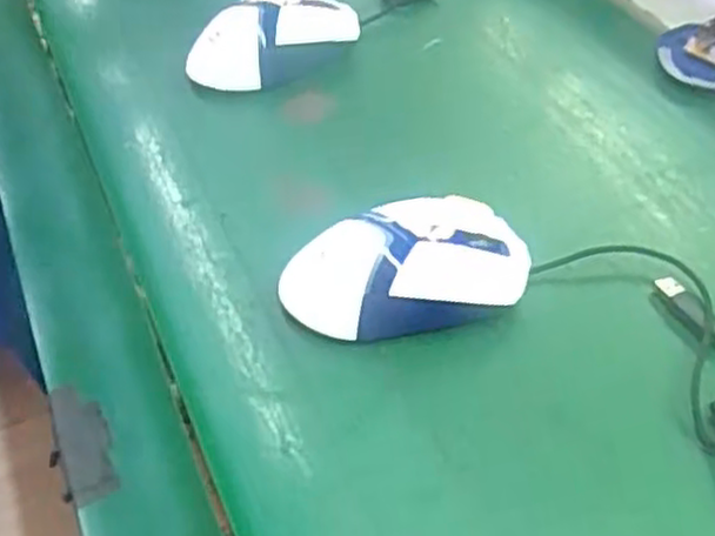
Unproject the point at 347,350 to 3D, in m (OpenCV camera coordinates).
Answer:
(-0.005, 0.040, 0.410)

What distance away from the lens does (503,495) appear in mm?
356

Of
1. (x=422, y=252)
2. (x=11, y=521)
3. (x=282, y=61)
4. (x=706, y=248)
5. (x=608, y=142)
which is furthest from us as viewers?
(x=11, y=521)

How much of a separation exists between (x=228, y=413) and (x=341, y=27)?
0.33 meters

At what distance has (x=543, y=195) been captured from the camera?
1.652ft

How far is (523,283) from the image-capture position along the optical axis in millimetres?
428

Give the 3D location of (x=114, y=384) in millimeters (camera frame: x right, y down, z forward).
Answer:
(-111, 54, 395)

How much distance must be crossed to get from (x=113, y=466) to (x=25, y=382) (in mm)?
1103

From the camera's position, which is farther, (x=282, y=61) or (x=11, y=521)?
(x=11, y=521)

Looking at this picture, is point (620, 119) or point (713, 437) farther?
point (620, 119)

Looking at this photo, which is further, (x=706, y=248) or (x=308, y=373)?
(x=706, y=248)

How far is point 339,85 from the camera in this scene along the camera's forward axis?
60.1 centimetres

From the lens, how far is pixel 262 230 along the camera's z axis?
1.536 ft

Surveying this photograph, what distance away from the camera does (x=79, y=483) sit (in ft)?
1.17

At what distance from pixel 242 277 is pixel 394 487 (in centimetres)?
14.5

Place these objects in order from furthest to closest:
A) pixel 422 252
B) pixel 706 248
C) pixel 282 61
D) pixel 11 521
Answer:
pixel 11 521 > pixel 282 61 > pixel 706 248 > pixel 422 252

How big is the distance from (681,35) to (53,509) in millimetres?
1020

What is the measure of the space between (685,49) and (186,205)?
36.9 cm

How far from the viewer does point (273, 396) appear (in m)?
0.39

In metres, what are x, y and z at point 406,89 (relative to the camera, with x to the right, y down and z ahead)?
(0.035, -0.127, 0.602)

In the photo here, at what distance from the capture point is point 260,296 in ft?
1.43

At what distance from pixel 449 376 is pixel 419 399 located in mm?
20

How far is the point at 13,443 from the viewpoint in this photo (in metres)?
1.31
